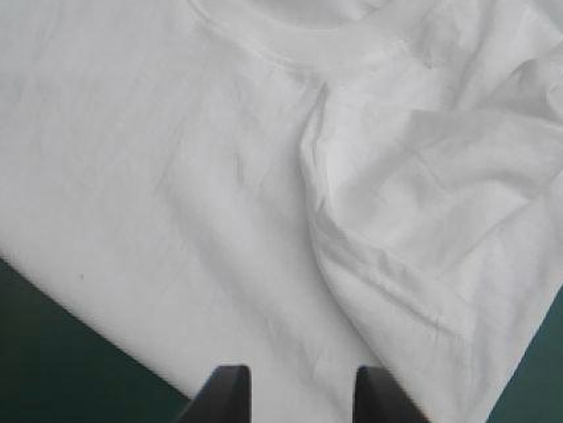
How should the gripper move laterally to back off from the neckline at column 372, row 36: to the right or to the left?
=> left
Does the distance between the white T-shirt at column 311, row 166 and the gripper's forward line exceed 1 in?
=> No
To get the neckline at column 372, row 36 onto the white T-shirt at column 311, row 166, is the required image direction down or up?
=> down
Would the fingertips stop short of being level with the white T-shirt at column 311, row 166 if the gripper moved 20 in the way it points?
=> No
